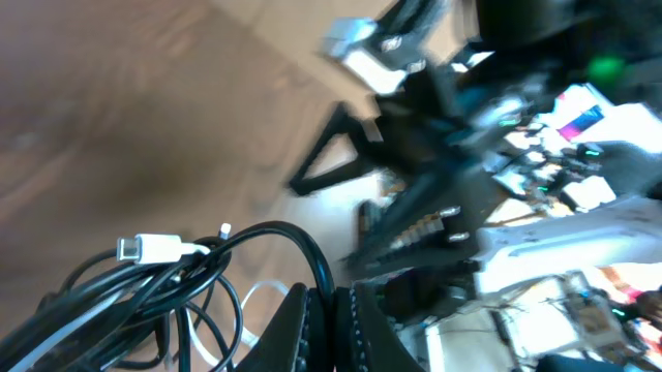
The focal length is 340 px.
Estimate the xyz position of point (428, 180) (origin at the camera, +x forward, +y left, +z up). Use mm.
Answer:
(161, -45, 3)

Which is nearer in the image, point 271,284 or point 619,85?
point 619,85

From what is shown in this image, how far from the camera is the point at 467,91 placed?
208 millimetres

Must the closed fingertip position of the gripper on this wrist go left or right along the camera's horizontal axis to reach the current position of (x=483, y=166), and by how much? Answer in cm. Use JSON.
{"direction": "right", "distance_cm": 7.8}

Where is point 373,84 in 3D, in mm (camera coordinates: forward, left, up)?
(174, -21, 53)

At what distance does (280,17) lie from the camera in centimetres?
74.4

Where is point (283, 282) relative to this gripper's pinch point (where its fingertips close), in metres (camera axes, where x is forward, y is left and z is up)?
(0.324, 0.061, -0.087)

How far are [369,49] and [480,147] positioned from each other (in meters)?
0.08

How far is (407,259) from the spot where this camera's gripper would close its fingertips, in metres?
0.10

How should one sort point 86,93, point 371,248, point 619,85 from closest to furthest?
point 371,248 < point 619,85 < point 86,93

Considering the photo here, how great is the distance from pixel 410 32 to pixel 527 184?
191.1cm

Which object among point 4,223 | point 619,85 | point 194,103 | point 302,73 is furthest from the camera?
point 302,73

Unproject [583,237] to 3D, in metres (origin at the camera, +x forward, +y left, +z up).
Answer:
(0.346, -0.260, -0.053)

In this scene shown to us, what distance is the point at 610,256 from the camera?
0.34 metres

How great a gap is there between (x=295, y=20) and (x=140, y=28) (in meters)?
0.33

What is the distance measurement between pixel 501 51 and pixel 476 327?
7.677ft

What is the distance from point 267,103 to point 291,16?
0.25 m

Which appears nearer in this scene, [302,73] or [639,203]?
[639,203]

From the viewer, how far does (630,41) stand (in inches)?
7.35

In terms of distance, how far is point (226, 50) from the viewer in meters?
0.66

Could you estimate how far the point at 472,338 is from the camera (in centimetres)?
204.9

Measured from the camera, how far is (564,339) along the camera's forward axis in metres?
2.76

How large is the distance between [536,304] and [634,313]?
6.295ft

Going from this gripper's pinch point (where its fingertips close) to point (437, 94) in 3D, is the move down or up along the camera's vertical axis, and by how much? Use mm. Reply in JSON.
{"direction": "up", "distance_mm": 87}

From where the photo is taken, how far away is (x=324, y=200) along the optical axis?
1.876 ft

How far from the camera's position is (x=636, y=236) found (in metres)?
0.33

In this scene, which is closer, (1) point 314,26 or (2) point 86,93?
(2) point 86,93
